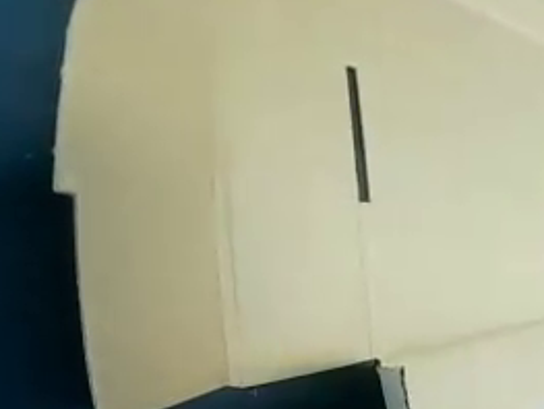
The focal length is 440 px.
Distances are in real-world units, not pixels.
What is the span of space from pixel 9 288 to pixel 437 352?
0.417 feet

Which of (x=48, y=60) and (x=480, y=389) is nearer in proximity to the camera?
(x=48, y=60)

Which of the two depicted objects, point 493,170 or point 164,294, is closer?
point 164,294

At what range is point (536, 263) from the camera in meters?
0.156

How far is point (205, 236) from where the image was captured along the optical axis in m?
0.107

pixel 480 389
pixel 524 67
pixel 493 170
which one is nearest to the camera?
pixel 480 389

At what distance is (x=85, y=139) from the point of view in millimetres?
84

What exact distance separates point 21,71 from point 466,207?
0.147 meters

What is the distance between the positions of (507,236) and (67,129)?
0.152 m

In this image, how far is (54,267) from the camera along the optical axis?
93 millimetres

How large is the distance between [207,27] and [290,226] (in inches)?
2.42

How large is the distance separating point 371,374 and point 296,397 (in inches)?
0.99

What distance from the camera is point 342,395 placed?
114mm

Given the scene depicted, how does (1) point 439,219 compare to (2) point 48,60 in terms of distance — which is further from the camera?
(1) point 439,219

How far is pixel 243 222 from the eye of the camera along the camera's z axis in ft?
0.370

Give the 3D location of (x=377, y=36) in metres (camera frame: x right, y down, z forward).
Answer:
(0.035, -0.060, 0.142)

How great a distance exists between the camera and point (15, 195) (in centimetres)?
9.3

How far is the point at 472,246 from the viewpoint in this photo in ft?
0.468

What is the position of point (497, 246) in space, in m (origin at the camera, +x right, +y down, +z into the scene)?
(0.084, 0.014, 0.148)

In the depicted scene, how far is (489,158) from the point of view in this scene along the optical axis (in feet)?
0.504

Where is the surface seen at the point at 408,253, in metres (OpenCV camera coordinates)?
(0.043, 0.015, 0.131)

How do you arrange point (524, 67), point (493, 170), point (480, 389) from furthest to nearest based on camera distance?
1. point (524, 67)
2. point (493, 170)
3. point (480, 389)

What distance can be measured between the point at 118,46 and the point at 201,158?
3.5 cm
